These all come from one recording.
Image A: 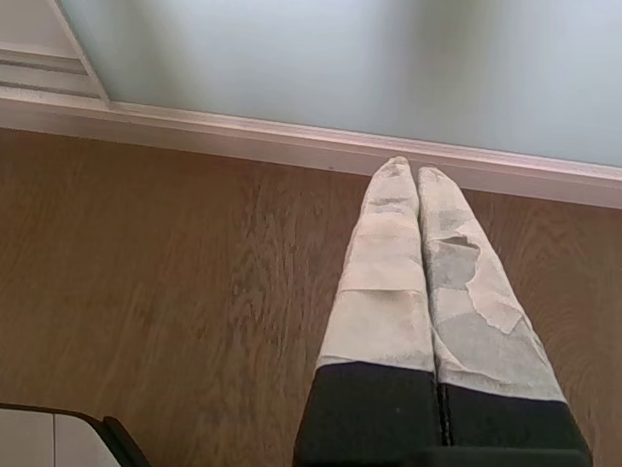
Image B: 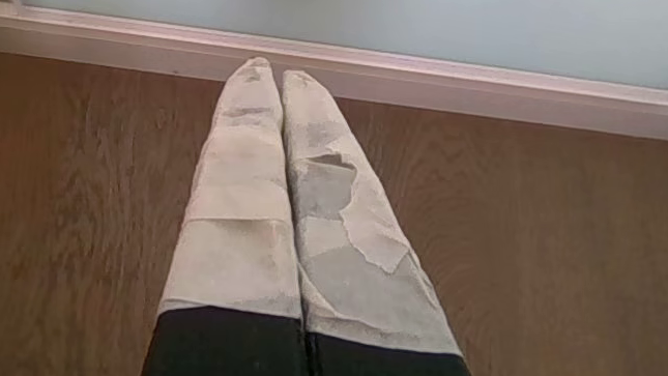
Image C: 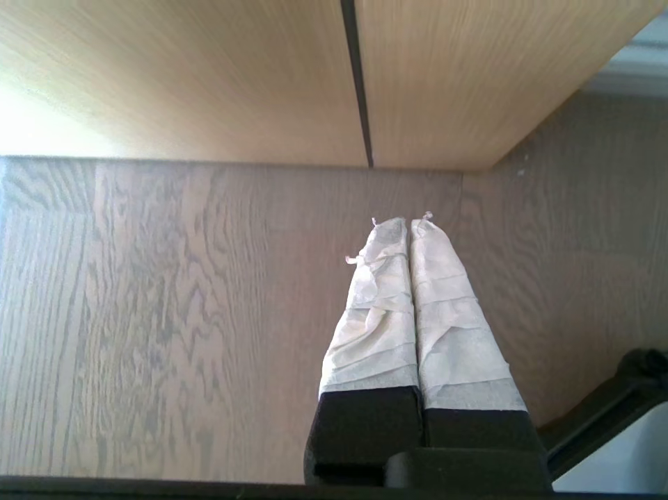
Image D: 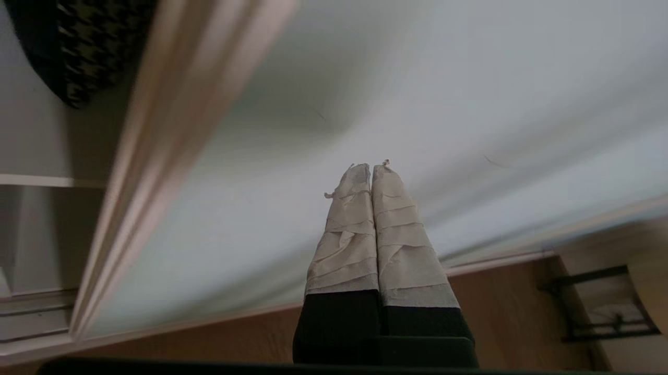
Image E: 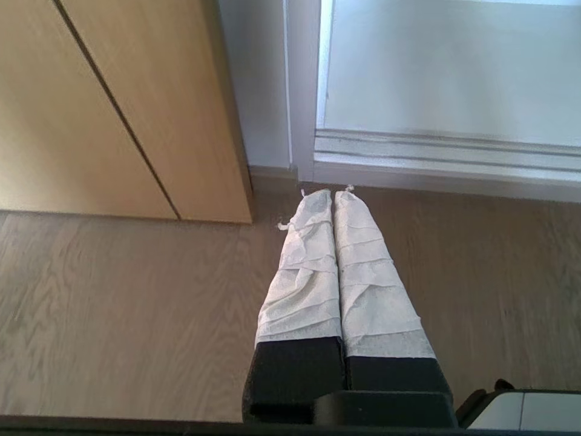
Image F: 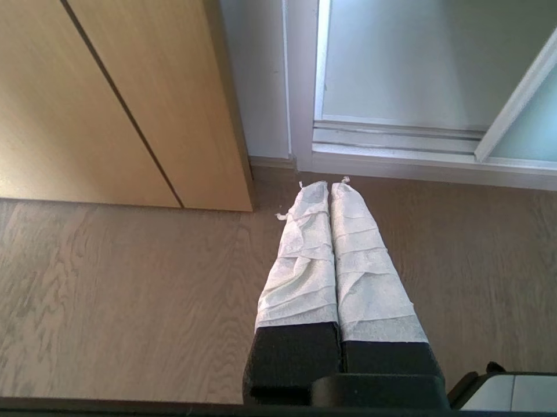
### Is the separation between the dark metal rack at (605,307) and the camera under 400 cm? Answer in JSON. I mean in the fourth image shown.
{"result": true}

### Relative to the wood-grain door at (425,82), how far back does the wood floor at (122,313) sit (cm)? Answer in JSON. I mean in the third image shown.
{"result_cm": 36}

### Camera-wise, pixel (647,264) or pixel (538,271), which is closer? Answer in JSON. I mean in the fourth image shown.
{"result": "pixel (647,264)"}

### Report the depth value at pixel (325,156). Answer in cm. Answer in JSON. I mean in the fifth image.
{"result_cm": 87}

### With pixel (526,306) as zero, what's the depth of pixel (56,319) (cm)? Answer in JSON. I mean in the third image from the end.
{"result_cm": -118}

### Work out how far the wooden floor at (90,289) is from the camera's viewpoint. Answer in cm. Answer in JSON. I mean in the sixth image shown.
{"result_cm": 79}

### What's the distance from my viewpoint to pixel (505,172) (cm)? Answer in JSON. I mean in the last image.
{"result_cm": 82}

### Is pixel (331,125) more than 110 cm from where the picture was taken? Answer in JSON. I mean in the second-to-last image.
{"result": false}

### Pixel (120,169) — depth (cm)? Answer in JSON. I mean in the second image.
{"result_cm": 79}

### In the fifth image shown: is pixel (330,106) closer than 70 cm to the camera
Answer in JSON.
{"result": false}

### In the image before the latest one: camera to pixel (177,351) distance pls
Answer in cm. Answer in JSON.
{"result_cm": 73}

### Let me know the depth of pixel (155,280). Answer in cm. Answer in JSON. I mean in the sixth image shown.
{"result_cm": 79}

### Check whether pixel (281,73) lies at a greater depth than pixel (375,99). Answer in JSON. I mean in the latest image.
{"result": false}

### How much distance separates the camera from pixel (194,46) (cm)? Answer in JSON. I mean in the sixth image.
{"result_cm": 45}

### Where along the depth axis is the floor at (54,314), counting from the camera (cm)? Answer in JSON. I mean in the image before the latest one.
{"result_cm": 77}

